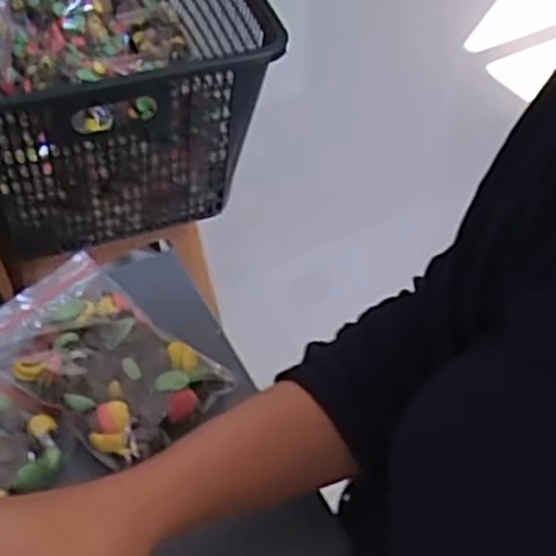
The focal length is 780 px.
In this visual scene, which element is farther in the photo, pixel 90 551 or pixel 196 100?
pixel 196 100

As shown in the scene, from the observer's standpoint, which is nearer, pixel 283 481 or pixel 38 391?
pixel 283 481

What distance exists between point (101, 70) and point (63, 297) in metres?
0.705

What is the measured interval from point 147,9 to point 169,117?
0.314 m

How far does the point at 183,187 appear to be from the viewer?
1.053 m

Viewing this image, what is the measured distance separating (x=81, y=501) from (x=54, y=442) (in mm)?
132

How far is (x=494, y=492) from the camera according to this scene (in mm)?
325

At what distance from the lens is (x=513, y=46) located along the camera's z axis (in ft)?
7.581

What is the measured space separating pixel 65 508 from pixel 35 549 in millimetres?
19

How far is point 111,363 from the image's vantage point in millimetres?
456

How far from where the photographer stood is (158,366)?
1.514 feet

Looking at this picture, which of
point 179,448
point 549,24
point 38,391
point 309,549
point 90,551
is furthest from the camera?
point 549,24

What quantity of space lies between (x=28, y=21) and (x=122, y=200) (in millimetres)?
400

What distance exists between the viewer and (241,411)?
36.7cm

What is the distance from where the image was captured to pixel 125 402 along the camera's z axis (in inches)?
17.47

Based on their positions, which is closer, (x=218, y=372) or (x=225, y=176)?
(x=218, y=372)

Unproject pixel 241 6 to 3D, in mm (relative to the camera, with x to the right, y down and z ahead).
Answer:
(-47, -354, 996)

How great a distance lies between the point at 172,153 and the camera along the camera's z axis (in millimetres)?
1001

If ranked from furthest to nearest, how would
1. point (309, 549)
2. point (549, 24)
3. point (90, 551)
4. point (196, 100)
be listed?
1. point (549, 24)
2. point (196, 100)
3. point (309, 549)
4. point (90, 551)

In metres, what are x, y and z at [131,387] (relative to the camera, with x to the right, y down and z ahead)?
(-0.085, 0.063, 0.450)

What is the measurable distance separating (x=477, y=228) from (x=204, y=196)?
2.547 feet

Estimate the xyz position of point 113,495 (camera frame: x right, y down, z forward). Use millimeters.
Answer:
(-68, 89, 322)

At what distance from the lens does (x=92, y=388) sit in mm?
449
